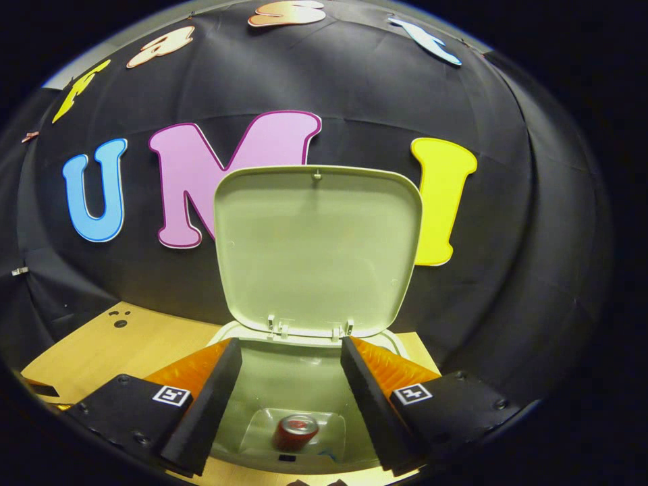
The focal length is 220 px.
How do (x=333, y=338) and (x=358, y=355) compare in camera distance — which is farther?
(x=333, y=338)

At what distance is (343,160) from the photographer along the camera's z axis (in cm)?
34.5

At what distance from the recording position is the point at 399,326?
0.538 metres

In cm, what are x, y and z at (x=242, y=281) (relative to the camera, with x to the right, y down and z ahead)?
(-7.9, 4.2, 19.9)

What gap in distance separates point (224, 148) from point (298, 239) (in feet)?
0.924

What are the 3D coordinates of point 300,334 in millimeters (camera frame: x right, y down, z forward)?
(-22, 112, 215)

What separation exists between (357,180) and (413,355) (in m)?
0.545

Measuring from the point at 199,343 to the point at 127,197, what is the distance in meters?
0.496

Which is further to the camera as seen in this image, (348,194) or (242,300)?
(242,300)

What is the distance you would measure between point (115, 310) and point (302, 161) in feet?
3.041

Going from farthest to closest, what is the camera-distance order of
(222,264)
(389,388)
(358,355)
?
(222,264) > (358,355) > (389,388)

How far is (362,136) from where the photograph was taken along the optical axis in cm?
32.7

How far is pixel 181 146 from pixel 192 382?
43.2 cm

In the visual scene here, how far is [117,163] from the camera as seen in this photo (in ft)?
0.956

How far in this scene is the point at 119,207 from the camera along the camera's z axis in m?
0.337

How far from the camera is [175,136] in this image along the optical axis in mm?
300

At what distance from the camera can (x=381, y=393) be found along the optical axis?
7.2 centimetres

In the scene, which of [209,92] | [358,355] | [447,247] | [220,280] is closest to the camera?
[358,355]

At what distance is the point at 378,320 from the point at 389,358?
0.345 feet

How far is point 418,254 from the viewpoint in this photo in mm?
419

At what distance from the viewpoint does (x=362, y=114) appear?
0.312 meters

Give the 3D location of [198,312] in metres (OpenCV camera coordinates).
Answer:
(-0.367, 0.239, 0.539)

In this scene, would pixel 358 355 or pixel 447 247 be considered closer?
pixel 358 355
